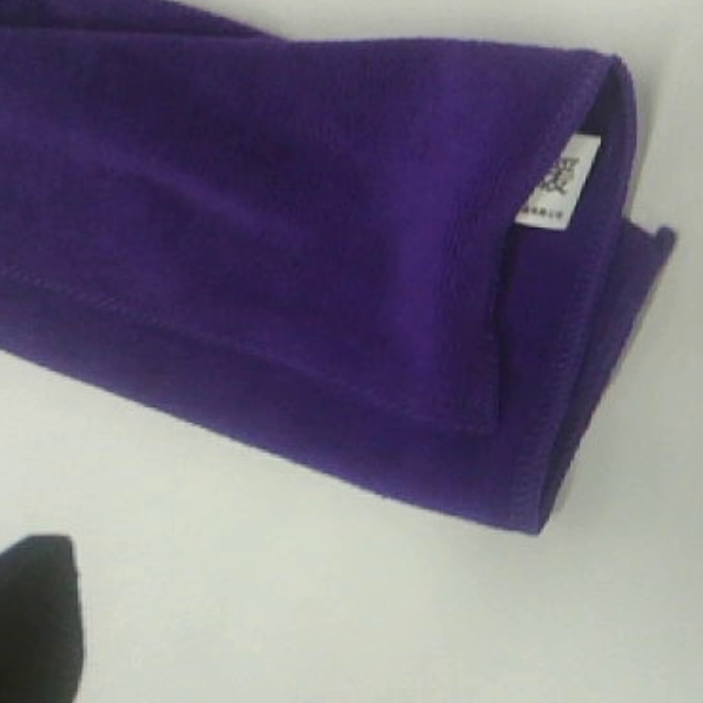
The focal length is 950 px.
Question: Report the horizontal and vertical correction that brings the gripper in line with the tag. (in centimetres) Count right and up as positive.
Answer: 3.4, 2.3

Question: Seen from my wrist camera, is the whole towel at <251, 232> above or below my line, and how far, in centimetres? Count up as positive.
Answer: 1.6

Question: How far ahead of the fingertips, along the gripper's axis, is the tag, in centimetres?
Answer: 12.2

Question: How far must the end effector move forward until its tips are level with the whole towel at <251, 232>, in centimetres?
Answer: 13.1

